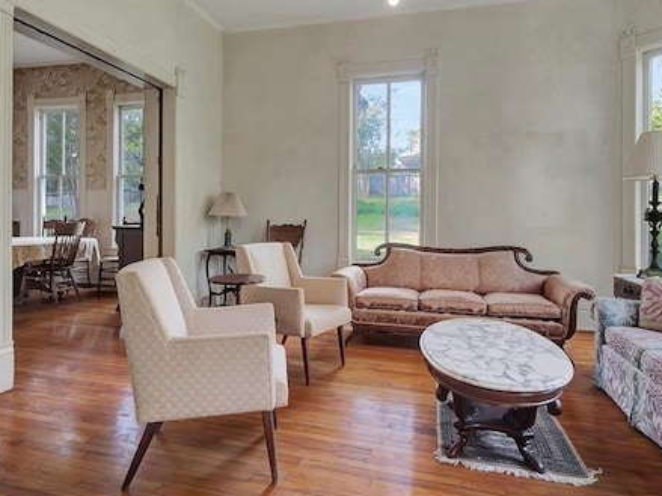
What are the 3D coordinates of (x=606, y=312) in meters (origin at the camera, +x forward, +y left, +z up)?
(2.85, -1.72, -0.39)

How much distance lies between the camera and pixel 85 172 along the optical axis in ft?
20.1

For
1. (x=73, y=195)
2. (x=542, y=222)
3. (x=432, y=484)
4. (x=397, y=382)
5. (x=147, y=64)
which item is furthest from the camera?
(x=73, y=195)

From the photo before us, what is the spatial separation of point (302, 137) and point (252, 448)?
3.53m

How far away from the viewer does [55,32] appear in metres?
2.92

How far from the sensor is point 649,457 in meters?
2.20

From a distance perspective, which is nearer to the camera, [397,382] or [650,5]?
[397,382]

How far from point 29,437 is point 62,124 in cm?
551

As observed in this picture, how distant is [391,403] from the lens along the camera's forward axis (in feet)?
8.95

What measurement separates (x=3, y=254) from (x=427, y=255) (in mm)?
3387

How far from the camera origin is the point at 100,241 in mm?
6156

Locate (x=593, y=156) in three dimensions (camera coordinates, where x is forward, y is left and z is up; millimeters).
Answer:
(4268, -2548, 913)

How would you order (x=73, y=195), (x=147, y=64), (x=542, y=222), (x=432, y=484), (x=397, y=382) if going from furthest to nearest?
(x=73, y=195), (x=542, y=222), (x=147, y=64), (x=397, y=382), (x=432, y=484)

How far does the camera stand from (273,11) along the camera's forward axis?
4.57 m

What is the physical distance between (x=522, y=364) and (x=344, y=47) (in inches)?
153

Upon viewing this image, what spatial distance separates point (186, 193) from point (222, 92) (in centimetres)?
145

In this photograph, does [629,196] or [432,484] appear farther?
[629,196]

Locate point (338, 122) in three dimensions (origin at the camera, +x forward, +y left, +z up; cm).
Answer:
(483, -8, 142)

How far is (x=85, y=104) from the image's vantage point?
6033mm

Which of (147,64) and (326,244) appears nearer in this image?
(147,64)

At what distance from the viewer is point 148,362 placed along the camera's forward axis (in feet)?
6.05

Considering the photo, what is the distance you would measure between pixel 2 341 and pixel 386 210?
3552mm

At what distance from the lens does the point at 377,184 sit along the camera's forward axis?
4887 mm
